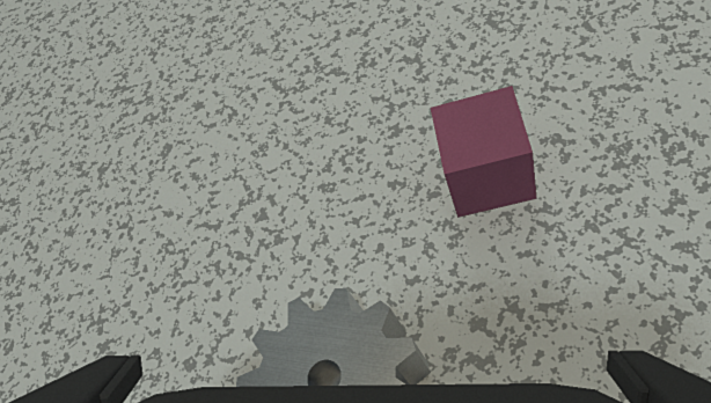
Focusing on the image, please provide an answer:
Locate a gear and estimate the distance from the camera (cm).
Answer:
[336,347], 16.7 cm

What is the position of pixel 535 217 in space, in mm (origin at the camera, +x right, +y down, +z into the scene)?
(57, 5, 193)

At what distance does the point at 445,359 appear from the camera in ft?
0.584

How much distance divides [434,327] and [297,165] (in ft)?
0.275

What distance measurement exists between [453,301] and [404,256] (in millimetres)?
23

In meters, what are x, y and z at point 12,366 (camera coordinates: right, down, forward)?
(-0.121, 0.058, 0.223)

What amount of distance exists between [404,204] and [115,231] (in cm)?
11.4

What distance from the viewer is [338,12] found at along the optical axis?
27.0 centimetres

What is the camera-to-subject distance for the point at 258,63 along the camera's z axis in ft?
0.879

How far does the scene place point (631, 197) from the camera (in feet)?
0.613

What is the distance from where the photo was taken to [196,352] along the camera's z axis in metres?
0.204

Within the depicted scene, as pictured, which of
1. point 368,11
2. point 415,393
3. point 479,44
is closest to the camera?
point 415,393

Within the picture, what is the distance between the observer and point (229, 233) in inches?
8.87

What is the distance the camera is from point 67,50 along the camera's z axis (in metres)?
0.313

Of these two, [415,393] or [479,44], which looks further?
[479,44]

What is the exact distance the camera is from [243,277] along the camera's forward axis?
21.4 cm

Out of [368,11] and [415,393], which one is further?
[368,11]

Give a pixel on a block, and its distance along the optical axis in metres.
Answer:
[484,152], 0.180 metres

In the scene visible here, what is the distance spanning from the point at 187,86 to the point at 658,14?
0.621 feet
